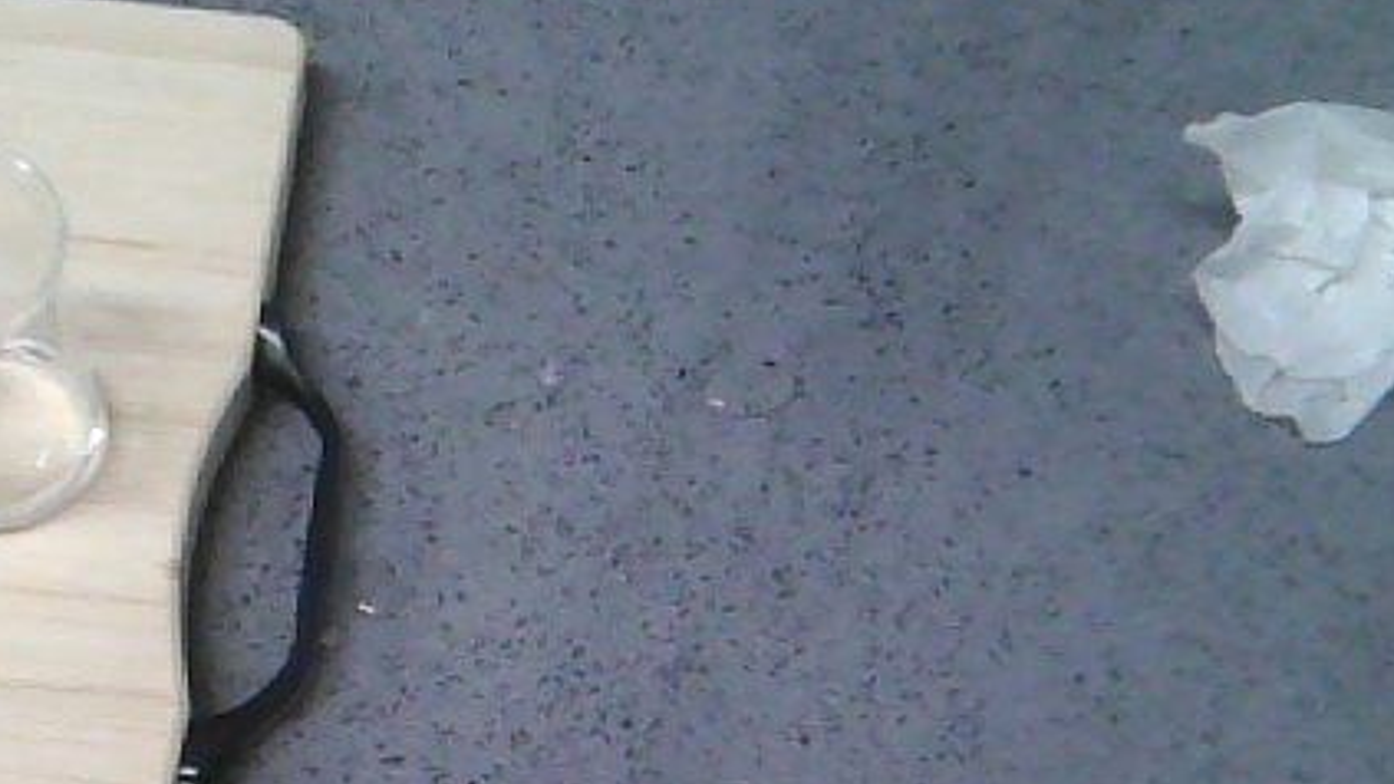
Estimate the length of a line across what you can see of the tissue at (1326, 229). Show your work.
Actual size ≈ 7.2 cm
Edge pixels: (1281, 106), (1386, 390)
Size in the image = √((1386 − 1281)² + (390 − 106)²) = 303 px
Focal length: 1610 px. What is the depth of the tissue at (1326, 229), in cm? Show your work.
Distance = focal length × actual size ÷ size in the image = 1610 × 7.2 ÷ 303 = 38.3 cm
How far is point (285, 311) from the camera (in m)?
0.363
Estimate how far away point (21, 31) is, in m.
0.376
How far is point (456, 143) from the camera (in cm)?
39.0
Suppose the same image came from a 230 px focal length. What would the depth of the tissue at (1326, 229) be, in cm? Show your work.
Distance = focal length × actual size ÷ size in the image = 230 × 7.2 ÷ 303 = 5.5 cm
